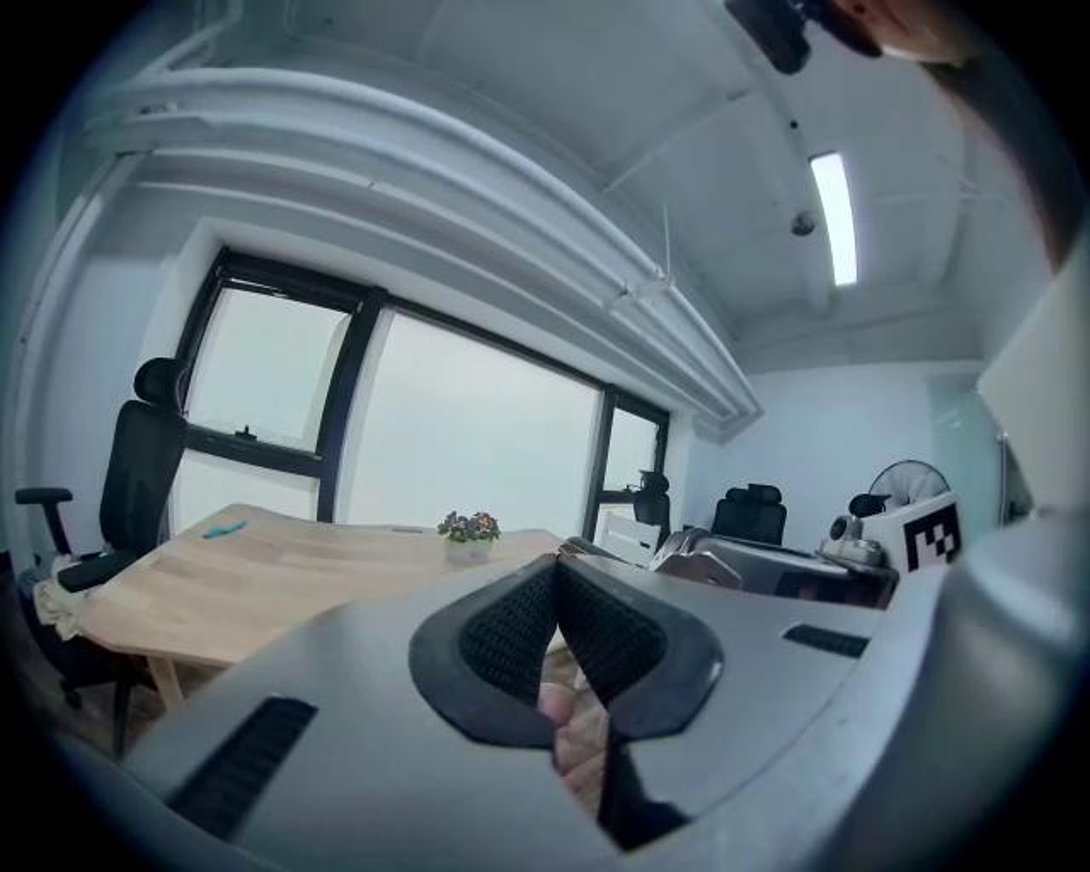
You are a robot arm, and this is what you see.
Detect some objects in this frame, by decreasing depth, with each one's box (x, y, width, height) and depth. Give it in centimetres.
- black office chair: [710, 484, 77, 61]; 192.2 cm
- black office chair: [634, 470, 37, 78]; 167.6 cm
- potted flower plant: [438, 511, 63, 53]; 76.5 cm

